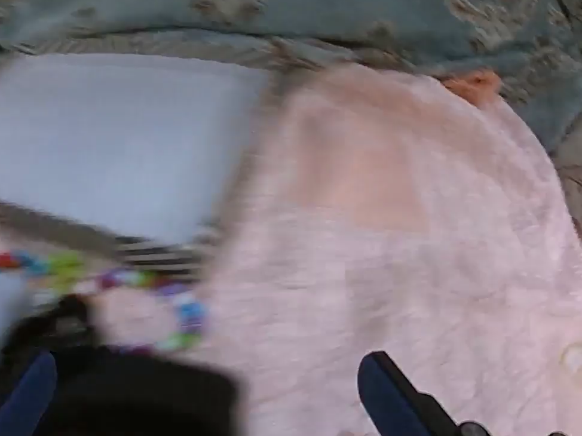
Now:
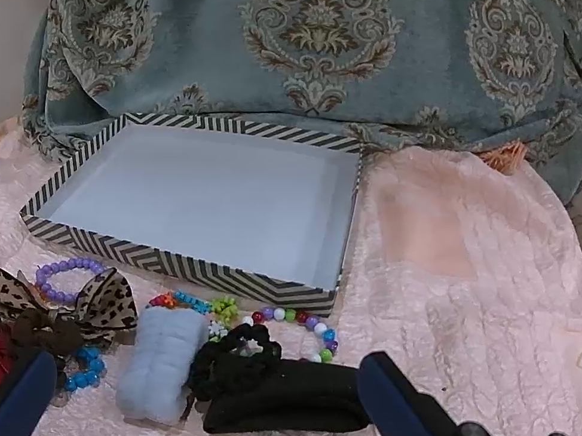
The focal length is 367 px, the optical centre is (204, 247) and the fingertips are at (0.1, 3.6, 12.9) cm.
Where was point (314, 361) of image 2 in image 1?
[158, 350]
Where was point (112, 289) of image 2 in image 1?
out of view
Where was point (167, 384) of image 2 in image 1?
out of view
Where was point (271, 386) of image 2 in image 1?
[81, 386]
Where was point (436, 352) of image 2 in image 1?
[357, 342]
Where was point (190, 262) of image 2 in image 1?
[34, 216]
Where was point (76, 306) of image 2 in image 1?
out of view
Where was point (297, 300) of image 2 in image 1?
[151, 261]
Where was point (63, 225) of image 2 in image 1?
out of view
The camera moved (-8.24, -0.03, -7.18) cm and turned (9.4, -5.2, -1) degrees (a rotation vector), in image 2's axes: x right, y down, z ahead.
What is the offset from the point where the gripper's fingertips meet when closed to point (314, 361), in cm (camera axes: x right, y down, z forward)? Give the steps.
Match in image 1: (158, 350)
Lens distortion: small
Corrected for the turn = (158, 350) rotated by (-9.4, 5.2, 1) degrees = (187, 417)
Shift in x = 187 − 314 = -127 px
Pixels from centre = 187 − 204 = -17 px
Depth = (focal length × move right − pixels from centre × move ahead) / shift = (367 × (-8.24) − (-17) × (-7.18)) / (-127) = (-3024.08 − 122.06) / (-127) = -3146.14 / (-127) = 24.8 cm
Right of the camera ≈ 7.9 cm
Down from the camera ≈ 8.2 cm
Offset = (right, down, depth) − fingertips = (7.9, 8.2, 24.8) − (0.1, 3.6, 12.9) = (7.8, 4.6, 11.9) cm
Between the fingers? no
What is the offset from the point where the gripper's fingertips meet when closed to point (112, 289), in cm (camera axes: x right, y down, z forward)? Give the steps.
Match in image 1: out of view, so can't triangulate
Estimated depth ≈ 26.5 cm
Right of the camera ≈ -6.8 cm
Down from the camera ≈ 3.1 cm
Offset = (right, down, depth) − fingertips = (-6.8, 3.1, 26.5) − (0.1, 3.6, 12.9) = (-6.9, -0.5, 13.6) cm
Between the fingers? no
